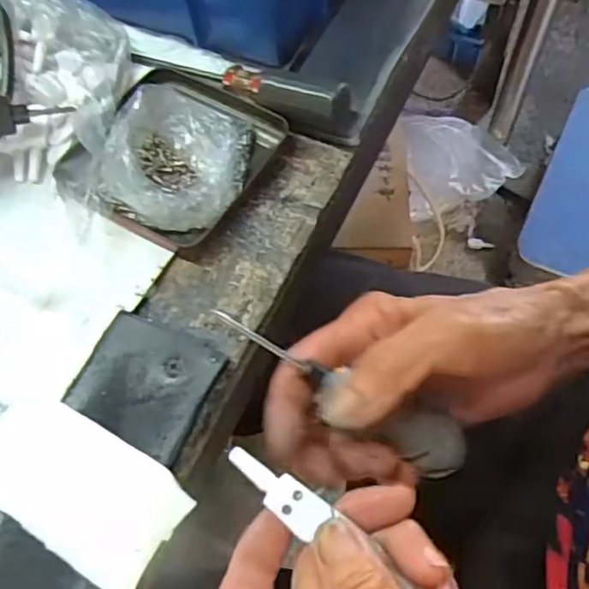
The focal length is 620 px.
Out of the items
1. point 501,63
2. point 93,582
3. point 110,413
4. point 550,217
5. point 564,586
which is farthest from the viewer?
point 501,63

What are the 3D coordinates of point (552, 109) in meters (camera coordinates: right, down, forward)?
(0.535, -0.384, 1.280)

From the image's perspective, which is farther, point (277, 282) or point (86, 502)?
point (277, 282)

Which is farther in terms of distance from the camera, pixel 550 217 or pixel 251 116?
pixel 550 217

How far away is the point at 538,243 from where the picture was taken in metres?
0.930

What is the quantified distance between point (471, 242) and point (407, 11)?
0.758 meters

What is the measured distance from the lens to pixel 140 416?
0.850 feet

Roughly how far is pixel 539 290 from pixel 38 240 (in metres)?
0.249

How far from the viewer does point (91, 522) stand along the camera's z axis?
0.775 ft

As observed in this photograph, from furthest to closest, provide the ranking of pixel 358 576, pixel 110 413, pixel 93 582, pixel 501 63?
pixel 501 63
pixel 110 413
pixel 93 582
pixel 358 576

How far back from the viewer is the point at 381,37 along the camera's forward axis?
1.240 ft

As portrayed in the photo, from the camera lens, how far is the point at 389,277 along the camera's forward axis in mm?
401

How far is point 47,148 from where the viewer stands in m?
0.343

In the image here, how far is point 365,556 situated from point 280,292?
0.139 m

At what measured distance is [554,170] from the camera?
0.999 meters

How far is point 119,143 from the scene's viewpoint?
30.8 cm

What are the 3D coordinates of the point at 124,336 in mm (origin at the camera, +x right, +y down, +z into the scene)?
(-77, 19, 280)

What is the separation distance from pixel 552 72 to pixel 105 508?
4.372 feet

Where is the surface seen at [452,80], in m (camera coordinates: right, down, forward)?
(0.340, -0.460, 1.330)

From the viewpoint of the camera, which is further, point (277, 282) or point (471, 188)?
point (471, 188)

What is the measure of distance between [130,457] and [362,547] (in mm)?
100

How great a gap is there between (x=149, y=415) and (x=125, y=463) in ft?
0.072

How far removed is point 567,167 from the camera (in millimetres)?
1001
